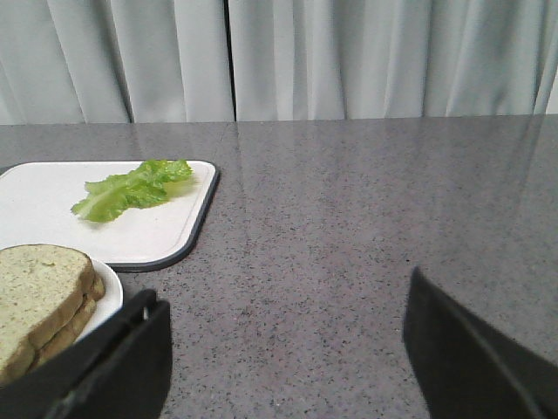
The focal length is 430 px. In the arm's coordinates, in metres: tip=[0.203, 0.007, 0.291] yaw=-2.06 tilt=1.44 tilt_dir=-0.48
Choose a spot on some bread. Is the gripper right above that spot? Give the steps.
Bread: pixel (47, 279)
Spot straight below the gripper: below the picture
Gap right in the picture ≈ -0.200 m
Gap up in the picture ≈ 0.193 m
Picture right, in the arm's axes = (cos(yaw), sin(yaw)) = (cos(-2.06), sin(-2.06)) = (-0.470, -0.883)
Picture up, in the arm's axes = (-sin(yaw), cos(yaw)) = (0.883, -0.470)
Move = gap right · picture right + gap up · picture up = -0.200 · (-0.470, -0.883) + 0.193 · (0.883, -0.470) = (0.264, 0.086) m
New position = tip + move = (0.203, 0.007) + (0.264, 0.086) = (0.467, 0.093) m
Length of the move = √(0.264² + 0.086²) = 0.278 m
Lined up (within 0.02 m)? 0.278 ≥ 0.02, so no
